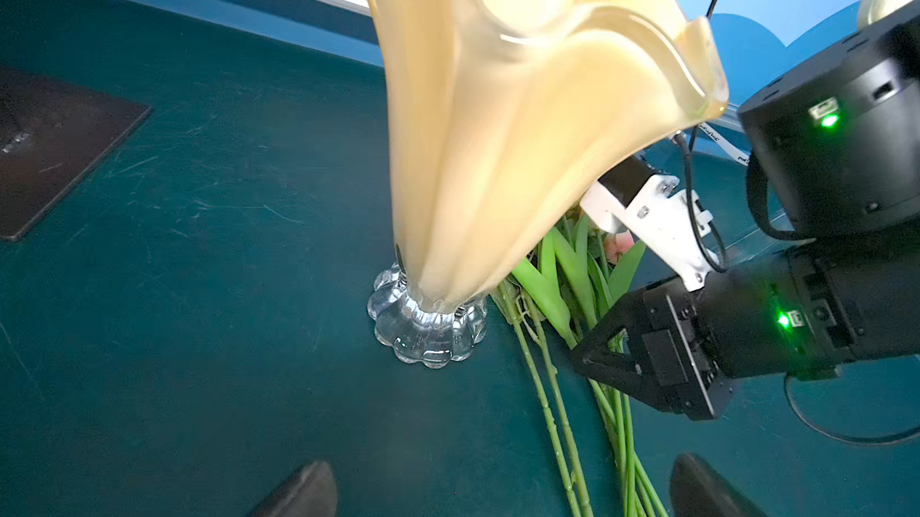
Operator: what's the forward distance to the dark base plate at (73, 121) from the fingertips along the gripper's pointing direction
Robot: I'd say 21.1 centimeters.
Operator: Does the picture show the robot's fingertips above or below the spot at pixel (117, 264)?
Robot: In the picture, the robot's fingertips are below the spot at pixel (117, 264).
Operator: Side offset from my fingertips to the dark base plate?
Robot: About 30.4 centimeters to the left.
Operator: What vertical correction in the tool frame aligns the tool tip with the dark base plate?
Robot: Just 4.2 centimeters up.
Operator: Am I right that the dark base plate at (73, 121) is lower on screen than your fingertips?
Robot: No.
